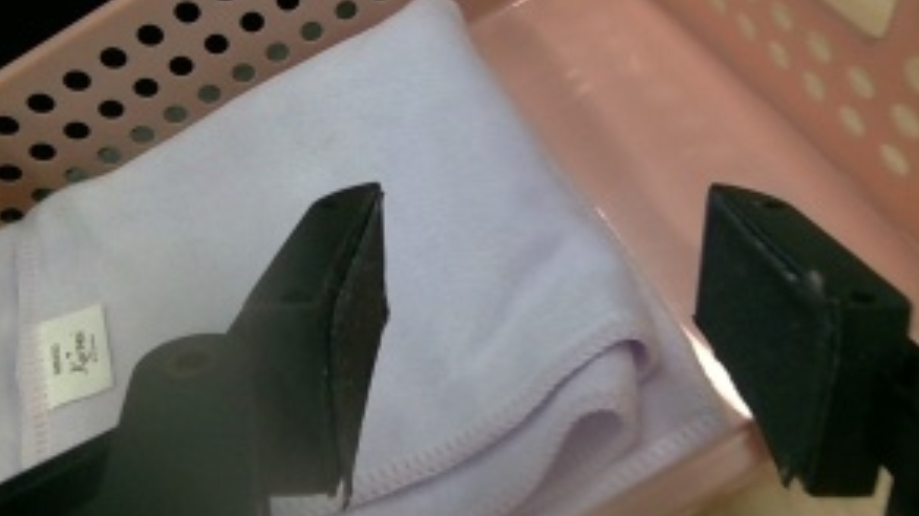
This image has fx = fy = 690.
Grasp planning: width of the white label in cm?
1.9cm
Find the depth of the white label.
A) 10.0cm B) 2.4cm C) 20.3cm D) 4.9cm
C)
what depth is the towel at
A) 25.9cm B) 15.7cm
B)
